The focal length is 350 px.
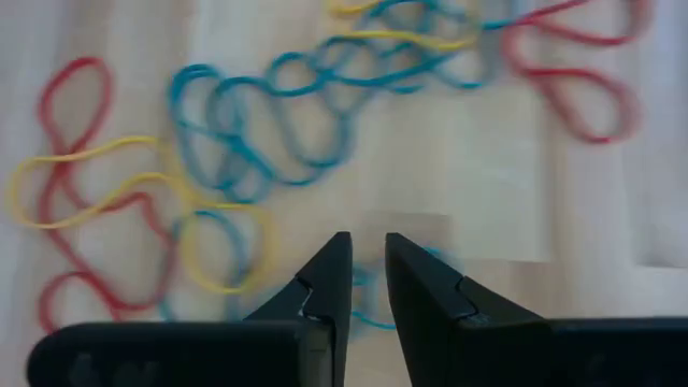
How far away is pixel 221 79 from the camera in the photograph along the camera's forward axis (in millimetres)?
177

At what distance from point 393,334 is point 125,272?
0.13m

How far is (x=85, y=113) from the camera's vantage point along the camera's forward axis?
0.18 m

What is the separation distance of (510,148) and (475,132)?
0.02m

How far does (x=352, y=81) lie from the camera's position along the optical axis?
175 millimetres

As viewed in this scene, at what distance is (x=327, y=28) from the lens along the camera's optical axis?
0.18 m

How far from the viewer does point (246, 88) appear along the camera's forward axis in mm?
176

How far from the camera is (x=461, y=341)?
0.195 feet

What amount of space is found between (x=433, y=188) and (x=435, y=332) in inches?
4.09

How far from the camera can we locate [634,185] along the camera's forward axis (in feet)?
0.54

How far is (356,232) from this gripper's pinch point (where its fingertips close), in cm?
5.5

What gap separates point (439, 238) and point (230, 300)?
0.10m

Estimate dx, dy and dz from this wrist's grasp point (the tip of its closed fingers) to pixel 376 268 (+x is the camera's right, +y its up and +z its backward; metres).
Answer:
(0.005, -0.017, -0.052)

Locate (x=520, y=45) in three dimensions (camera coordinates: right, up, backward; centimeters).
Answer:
(9.0, 7.4, -17.7)

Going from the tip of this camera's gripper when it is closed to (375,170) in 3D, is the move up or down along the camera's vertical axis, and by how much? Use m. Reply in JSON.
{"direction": "up", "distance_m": 0.028}

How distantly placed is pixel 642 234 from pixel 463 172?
8.6cm

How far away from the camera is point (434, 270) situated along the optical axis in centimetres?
8.0

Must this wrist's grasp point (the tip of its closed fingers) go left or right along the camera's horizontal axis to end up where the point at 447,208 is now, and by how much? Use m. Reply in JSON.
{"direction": "right", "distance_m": 0.039}

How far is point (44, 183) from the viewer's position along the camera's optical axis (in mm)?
170

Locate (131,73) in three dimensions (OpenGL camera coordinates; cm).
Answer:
(-10.8, 6.0, -17.9)

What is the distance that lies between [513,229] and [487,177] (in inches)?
1.05

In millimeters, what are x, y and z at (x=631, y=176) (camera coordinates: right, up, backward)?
(137, 7, -165)
